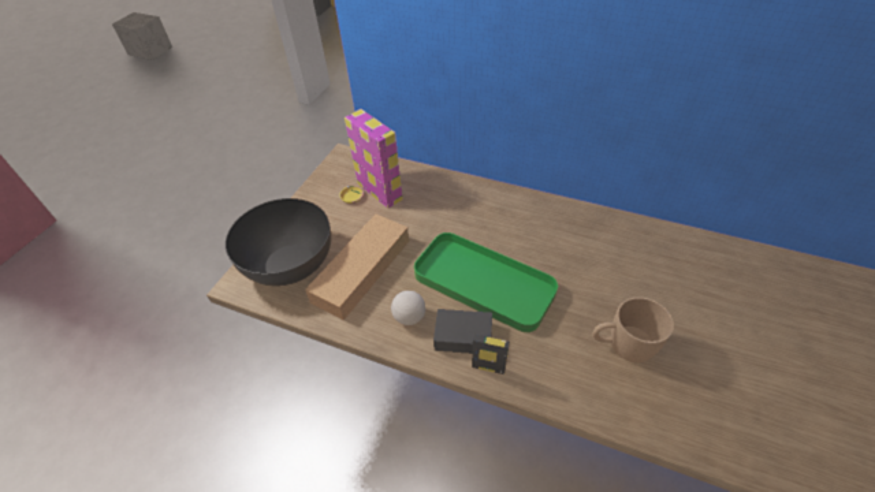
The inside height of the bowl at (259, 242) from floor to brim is 94 millimetres.
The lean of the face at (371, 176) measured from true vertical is 0 deg.
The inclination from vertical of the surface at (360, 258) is 90 deg.
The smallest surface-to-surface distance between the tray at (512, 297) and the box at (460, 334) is 11 millimetres.
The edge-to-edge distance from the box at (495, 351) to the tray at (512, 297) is 86 millimetres.
